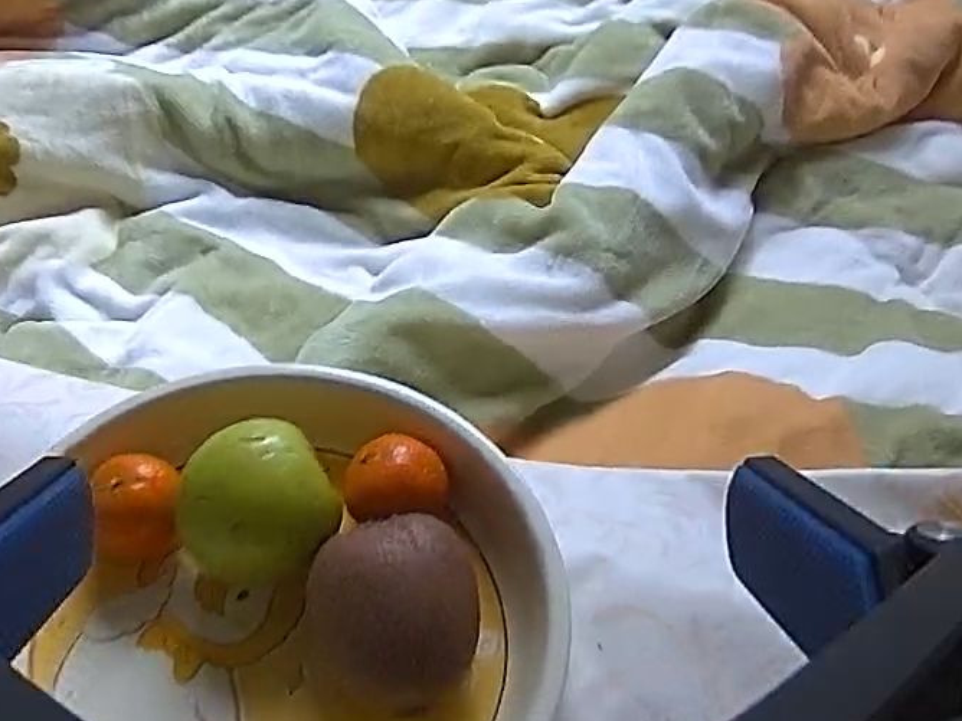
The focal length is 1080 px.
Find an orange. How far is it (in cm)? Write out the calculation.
Position in the image: (390, 478)
Edges: (343, 479), (447, 471)
Apparent span = √((447 − 343)² + (479 − 471)²) = 104 px
Actual span ≈ 3.3 cm
Depth = focal length × actual span ÷ apparent span = 1080 × 3.3 ÷ 104 = 34.3 cm
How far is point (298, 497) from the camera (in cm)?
31.8
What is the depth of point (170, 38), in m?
0.874
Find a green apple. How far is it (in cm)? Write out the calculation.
Position in the image: (255, 491)
Edges: (212, 435), (291, 572)
Apparent span = √((291 − 212)² + (572 − 435)²) = 158 px
Actual span ≈ 5.0 cm
Depth = focal length × actual span ÷ apparent span = 1080 × 5.0 ÷ 158 = 34.2 cm
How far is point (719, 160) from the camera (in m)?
0.688
